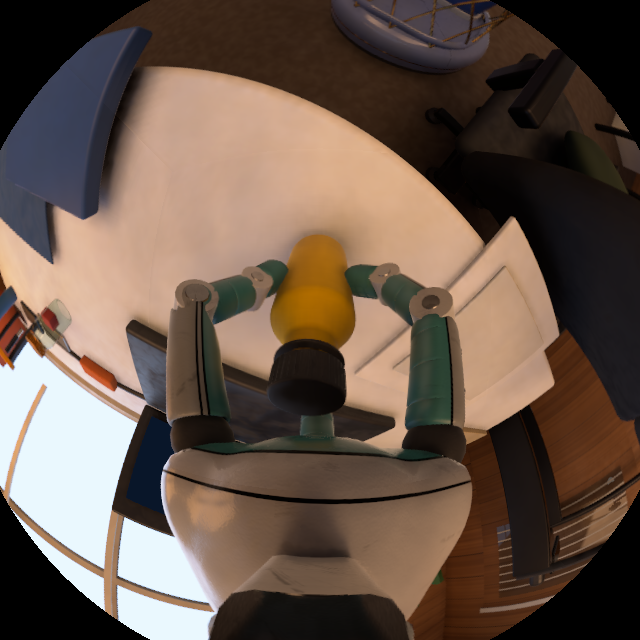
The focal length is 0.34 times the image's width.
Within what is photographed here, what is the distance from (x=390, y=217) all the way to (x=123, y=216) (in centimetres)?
25.5

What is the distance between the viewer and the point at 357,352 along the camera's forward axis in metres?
0.255

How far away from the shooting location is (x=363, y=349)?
25.1 cm

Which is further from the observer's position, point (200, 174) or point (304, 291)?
point (200, 174)

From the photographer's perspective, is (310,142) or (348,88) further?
(348,88)

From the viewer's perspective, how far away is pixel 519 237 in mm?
137

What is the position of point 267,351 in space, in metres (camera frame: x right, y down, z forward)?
(-0.064, 0.038, 0.258)

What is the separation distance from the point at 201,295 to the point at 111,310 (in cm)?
30.9

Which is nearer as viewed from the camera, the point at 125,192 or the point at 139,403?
the point at 125,192

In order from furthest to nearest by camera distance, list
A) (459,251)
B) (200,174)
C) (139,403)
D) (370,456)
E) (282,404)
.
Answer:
(139,403), (459,251), (200,174), (282,404), (370,456)

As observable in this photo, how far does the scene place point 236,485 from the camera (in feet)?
0.081

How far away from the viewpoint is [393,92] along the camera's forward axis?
453 millimetres

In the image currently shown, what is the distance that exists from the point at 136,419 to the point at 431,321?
43.22 inches

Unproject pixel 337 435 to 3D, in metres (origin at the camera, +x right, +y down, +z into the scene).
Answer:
(0.034, 0.225, 0.384)

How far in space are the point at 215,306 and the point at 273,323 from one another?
35 millimetres

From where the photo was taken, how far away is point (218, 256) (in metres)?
0.176

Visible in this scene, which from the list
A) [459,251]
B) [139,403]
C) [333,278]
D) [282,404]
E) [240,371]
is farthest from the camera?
[139,403]

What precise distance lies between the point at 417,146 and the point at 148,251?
92.0 centimetres

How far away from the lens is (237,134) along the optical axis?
0.358 ft

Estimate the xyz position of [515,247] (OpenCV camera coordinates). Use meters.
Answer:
(0.191, -0.071, 0.144)

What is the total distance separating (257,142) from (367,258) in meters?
0.128

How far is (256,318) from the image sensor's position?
0.734ft

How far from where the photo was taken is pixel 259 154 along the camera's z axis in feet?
0.398
